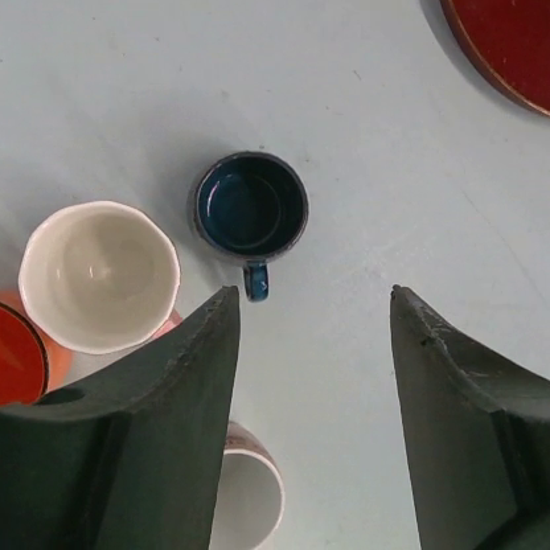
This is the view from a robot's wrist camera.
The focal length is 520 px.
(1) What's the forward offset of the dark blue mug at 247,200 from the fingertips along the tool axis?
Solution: 200 millimeters
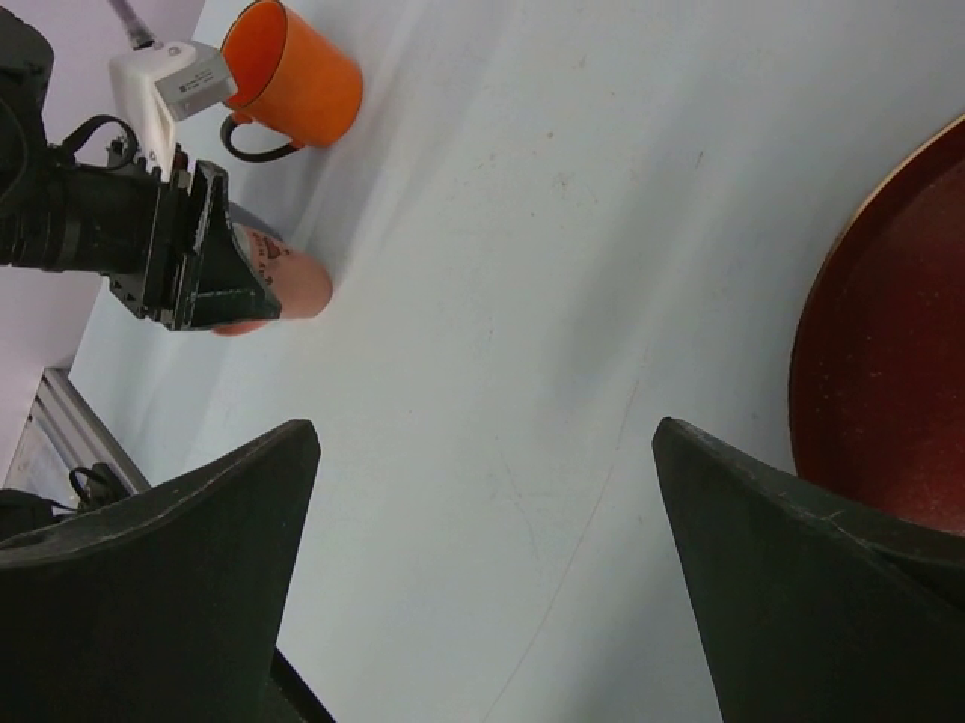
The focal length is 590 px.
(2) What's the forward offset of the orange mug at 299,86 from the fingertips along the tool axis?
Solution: 370 millimeters
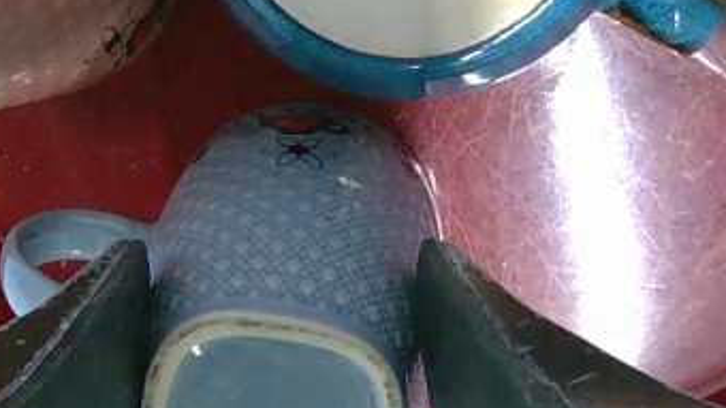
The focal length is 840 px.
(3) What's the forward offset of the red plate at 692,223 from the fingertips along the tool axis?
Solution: 37 millimeters
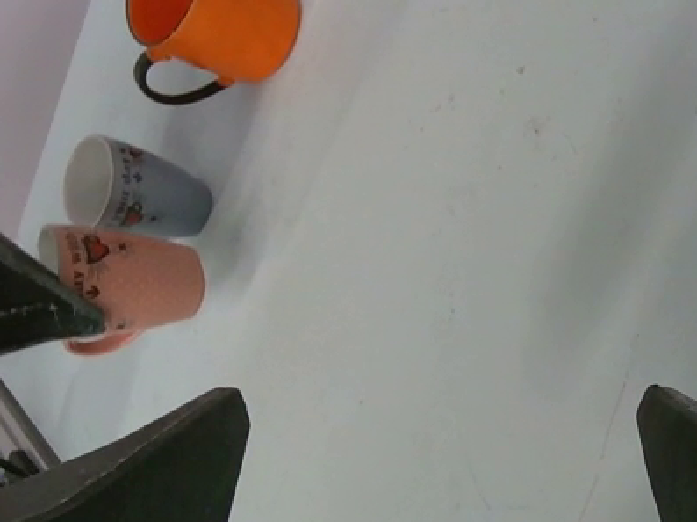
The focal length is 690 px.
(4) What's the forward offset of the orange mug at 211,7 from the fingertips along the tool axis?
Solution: 348 millimeters
